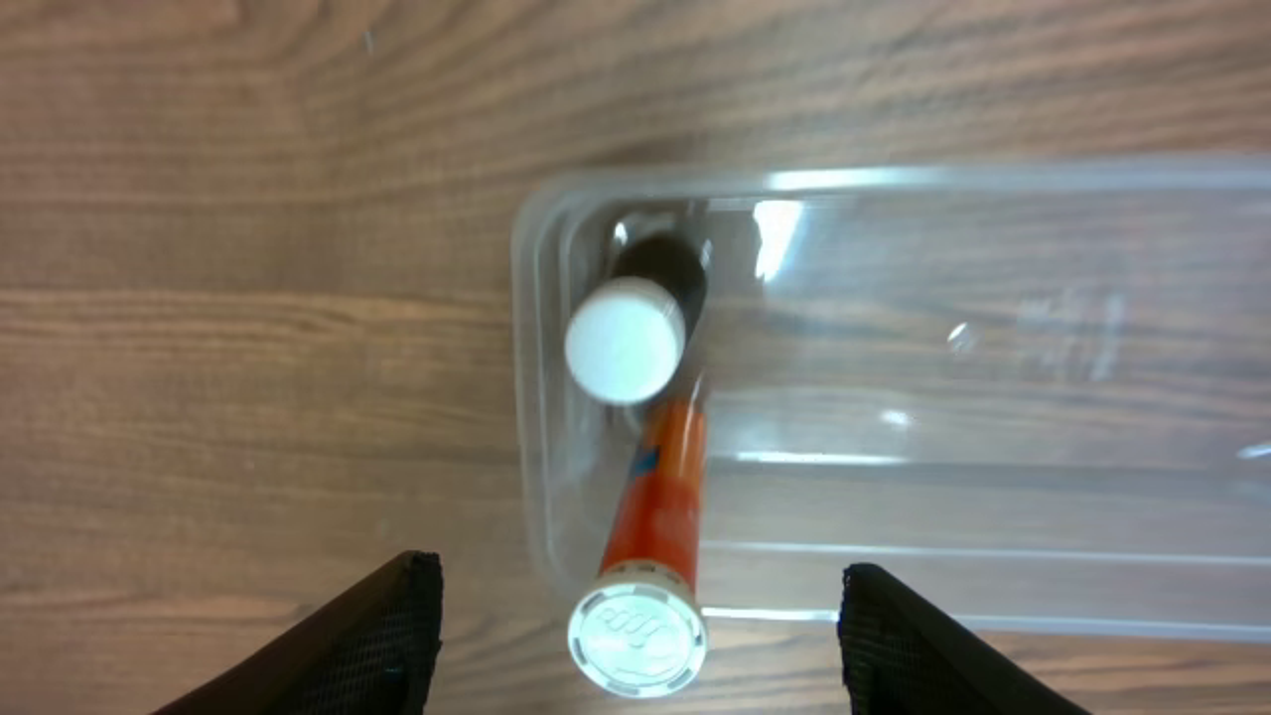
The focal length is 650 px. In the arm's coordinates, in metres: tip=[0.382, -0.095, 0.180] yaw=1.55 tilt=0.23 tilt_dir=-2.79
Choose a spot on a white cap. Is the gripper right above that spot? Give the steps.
White cap: pixel (624, 338)
Going straight down, the gripper lands at: (674, 333)
Offset right in the image ≈ -0.009 m
Offset up in the image ≈ 0.022 m
Image right, in the arm's axes = (cos(yaw), sin(yaw)) = (cos(1.55), sin(1.55)) = (0.021, 1.000)
Image up, in the arm's axes = (-sin(yaw), cos(yaw)) = (-1.000, 0.021)
Move = offset right * image right + offset up * image up = -0.009 * (0.021, 1.000) + 0.022 * (-1.000, 0.021) = (-0.022, -0.009) m
Goal = tip + move = (0.382, -0.095) + (-0.022, -0.009) = (0.360, -0.104) m
Distance to move = sqrt((-0.022)^2 + (-0.009)^2) = 0.024 m
Lined up (within 0.02 m)? 0.024 >= 0.02, so no
